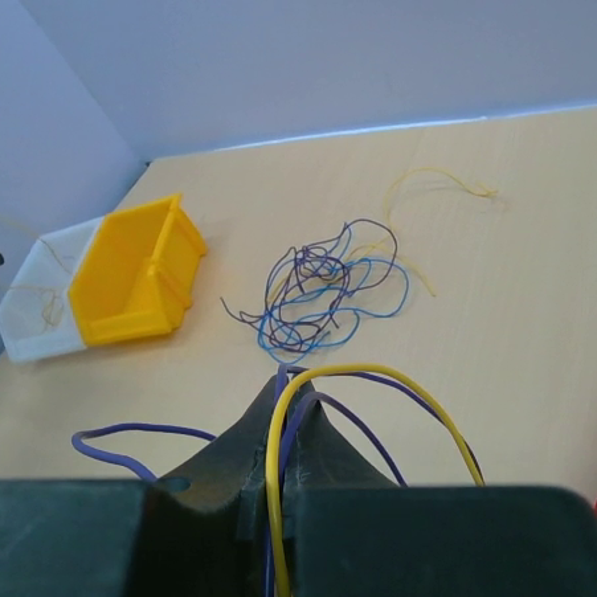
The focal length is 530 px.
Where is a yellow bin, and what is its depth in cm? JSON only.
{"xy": [130, 287], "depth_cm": 68.1}
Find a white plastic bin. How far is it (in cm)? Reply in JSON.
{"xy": [33, 317], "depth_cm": 66.6}
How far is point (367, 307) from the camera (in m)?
0.51
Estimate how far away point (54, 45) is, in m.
0.81
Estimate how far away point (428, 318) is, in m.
0.47
